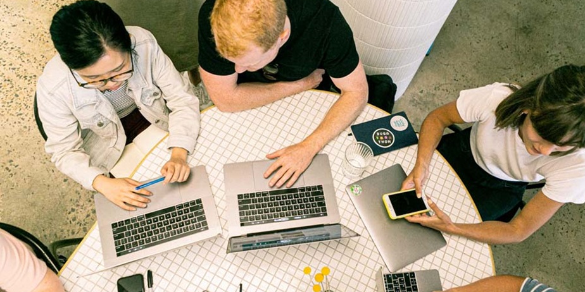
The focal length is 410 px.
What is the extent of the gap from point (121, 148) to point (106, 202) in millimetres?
351

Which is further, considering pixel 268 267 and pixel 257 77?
pixel 257 77

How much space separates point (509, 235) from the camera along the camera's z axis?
1.39 metres

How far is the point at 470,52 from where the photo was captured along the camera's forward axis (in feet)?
8.96

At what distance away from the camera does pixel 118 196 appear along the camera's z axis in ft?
4.33

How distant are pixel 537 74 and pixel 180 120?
7.70ft

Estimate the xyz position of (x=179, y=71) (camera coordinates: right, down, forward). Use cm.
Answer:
(-53, -35, 190)

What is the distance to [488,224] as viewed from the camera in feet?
4.53

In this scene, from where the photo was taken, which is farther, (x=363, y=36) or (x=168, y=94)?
(x=363, y=36)

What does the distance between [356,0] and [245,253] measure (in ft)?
3.82

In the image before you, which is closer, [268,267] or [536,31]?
[268,267]

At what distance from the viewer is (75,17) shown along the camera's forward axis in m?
1.17

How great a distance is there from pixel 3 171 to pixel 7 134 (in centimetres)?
22

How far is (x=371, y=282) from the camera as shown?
1.30 meters

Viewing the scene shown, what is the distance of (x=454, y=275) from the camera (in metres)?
1.33

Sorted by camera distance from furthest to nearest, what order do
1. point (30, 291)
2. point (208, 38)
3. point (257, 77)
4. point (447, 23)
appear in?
point (447, 23) > point (257, 77) > point (208, 38) > point (30, 291)

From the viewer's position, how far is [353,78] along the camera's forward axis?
154 centimetres

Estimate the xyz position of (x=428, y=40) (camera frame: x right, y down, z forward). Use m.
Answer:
(0.64, -0.50, 1.93)

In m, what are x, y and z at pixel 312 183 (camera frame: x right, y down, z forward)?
(0.07, 0.13, 1.41)

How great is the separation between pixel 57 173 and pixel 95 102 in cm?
101

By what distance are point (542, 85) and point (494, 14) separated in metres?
1.87

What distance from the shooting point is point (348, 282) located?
130cm

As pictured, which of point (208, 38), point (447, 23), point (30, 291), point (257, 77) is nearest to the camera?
point (30, 291)
